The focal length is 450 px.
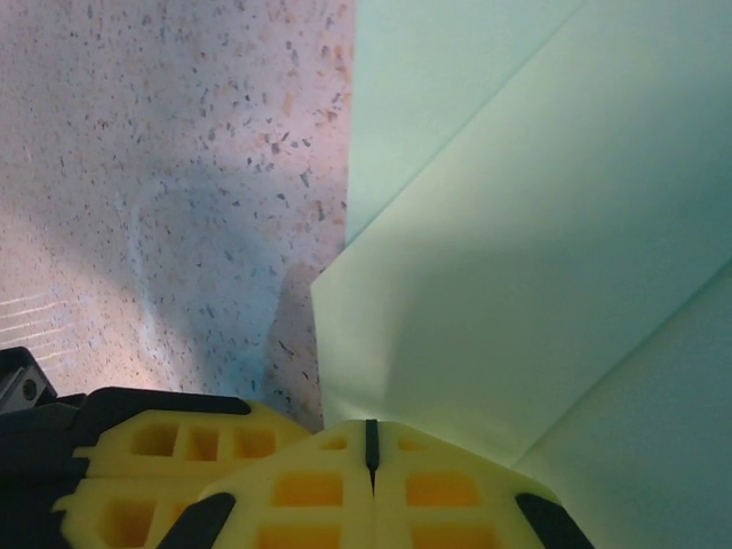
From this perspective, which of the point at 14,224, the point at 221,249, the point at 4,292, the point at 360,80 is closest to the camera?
the point at 360,80

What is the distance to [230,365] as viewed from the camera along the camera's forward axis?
0.151 metres

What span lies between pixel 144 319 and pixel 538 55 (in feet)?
0.606

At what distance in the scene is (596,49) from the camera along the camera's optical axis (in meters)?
0.061

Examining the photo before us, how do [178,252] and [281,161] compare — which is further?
[178,252]

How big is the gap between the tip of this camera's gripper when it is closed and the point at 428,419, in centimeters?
1.3

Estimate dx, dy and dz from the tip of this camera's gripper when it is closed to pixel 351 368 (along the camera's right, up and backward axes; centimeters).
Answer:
(-0.5, 1.3, -1.7)

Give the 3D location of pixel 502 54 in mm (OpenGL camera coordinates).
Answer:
(21, 35, -69)

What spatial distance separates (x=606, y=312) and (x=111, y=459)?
0.103 m

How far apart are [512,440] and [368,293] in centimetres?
4.2

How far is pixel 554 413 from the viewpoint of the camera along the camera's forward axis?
3.05 inches

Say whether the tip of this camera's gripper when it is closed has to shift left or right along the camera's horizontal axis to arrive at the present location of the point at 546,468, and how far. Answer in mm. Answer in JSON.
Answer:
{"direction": "right", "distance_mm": 31}

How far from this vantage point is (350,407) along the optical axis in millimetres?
113

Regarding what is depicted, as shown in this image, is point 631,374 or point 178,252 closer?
point 631,374

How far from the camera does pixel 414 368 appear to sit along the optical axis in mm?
96

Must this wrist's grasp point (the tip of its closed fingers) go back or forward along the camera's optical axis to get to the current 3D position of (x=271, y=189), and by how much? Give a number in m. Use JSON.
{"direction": "forward", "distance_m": 0.022}

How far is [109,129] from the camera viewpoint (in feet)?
0.568

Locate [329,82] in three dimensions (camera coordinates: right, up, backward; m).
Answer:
(-0.008, 0.041, -0.094)

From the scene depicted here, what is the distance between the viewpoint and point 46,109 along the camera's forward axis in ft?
0.714

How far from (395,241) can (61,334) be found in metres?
0.305

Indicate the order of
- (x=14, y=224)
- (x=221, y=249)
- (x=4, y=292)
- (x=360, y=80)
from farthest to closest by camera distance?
(x=4, y=292) → (x=14, y=224) → (x=221, y=249) → (x=360, y=80)

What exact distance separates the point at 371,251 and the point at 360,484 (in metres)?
0.048

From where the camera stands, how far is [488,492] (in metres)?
0.063

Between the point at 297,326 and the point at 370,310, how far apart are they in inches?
1.11

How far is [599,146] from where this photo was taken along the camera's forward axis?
6.3 centimetres

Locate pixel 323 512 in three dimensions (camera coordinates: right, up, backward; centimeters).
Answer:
(-0.6, -3.1, -5.8)

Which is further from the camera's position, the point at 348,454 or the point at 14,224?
the point at 14,224
